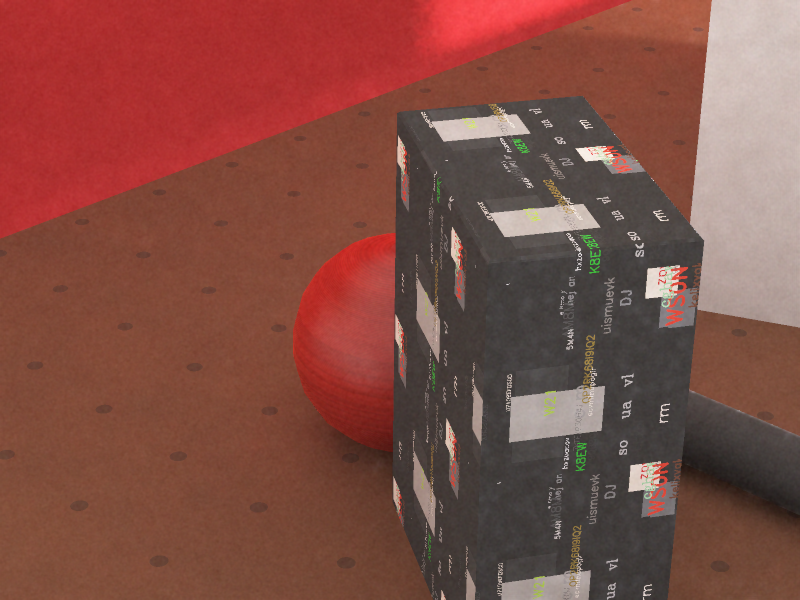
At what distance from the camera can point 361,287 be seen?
640 mm

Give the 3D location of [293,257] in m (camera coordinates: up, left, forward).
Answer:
(0.018, 0.046, 0.807)

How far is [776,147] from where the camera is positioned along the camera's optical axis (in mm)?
727

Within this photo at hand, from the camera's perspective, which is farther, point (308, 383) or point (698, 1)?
point (698, 1)

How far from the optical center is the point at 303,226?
0.833 meters

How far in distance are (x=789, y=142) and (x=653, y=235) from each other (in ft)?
0.779

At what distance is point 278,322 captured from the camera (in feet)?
2.485

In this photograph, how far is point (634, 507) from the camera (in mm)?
544

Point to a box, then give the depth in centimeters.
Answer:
(538,354), 51.0 centimeters

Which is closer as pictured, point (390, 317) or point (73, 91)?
point (390, 317)

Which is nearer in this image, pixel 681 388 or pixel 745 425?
pixel 681 388

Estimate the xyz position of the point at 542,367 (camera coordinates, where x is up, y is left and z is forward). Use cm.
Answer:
(-1.8, -3.9, 51.2)

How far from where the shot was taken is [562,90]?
3.190ft

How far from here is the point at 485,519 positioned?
1.748 feet

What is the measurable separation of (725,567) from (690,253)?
0.507ft

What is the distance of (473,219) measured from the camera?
51.3 cm

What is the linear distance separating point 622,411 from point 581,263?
5.1 centimetres

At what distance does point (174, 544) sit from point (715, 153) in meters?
0.267
